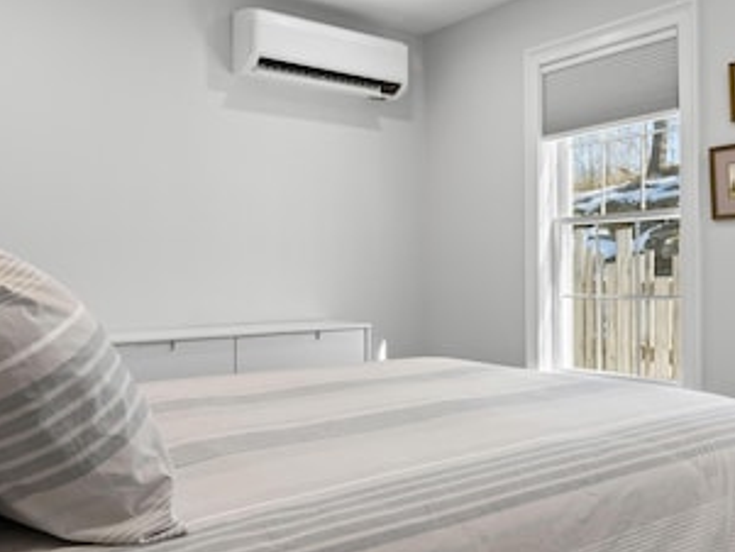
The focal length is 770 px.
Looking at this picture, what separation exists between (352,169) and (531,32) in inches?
48.5

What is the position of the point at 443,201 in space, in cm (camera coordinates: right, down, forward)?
(47, -44, 460)

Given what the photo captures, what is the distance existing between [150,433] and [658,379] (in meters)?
2.85

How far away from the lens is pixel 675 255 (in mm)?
3400

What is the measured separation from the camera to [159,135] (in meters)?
3.90

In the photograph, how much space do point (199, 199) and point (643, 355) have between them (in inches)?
91.1

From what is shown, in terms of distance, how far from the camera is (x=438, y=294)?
4638mm

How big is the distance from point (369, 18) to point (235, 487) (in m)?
3.65

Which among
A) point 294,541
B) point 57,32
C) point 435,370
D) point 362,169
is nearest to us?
point 294,541

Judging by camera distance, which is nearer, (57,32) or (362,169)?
(57,32)

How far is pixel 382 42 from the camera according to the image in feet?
14.0

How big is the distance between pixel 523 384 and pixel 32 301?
61.7 inches

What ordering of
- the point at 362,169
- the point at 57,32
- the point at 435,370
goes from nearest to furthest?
1. the point at 435,370
2. the point at 57,32
3. the point at 362,169

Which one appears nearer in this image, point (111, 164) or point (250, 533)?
point (250, 533)

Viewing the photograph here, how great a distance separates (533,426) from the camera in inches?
67.4

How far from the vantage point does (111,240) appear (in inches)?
148

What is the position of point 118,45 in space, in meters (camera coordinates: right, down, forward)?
(-1.14, -1.06, 3.81)

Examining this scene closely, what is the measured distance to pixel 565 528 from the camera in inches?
50.2

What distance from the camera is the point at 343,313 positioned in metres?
4.42

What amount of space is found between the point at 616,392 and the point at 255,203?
8.12 ft

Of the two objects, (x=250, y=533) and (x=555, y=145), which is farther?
(x=555, y=145)

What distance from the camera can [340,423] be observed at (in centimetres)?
177

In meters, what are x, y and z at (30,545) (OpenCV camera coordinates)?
(-0.43, 0.35, 1.05)
